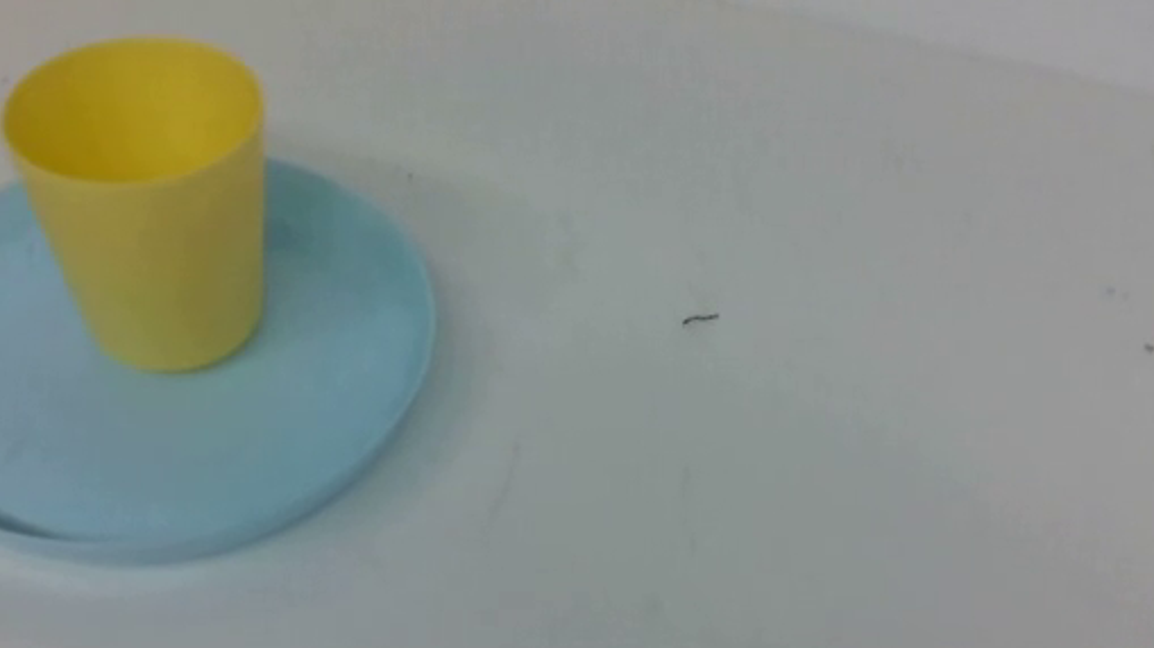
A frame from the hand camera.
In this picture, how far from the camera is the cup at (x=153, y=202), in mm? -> 388 mm.
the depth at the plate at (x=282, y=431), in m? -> 0.440 m.
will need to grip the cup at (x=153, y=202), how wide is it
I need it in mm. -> 69 mm.
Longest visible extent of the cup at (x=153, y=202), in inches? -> 4.0 in.
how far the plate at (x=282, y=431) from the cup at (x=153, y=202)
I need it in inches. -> 3.4 in.
